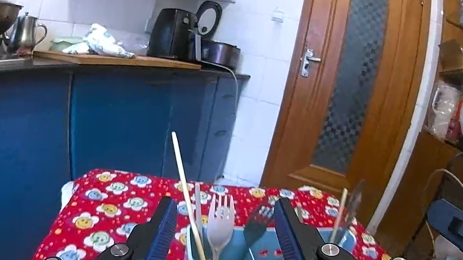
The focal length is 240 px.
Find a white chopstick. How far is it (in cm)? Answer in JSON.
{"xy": [174, 139], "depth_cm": 25.6}
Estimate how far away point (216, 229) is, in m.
0.223
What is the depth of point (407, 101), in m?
1.212
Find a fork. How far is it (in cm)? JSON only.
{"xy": [221, 221], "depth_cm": 22.5}
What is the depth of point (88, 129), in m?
0.628
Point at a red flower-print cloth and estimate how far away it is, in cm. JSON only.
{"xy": [109, 199], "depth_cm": 37.5}
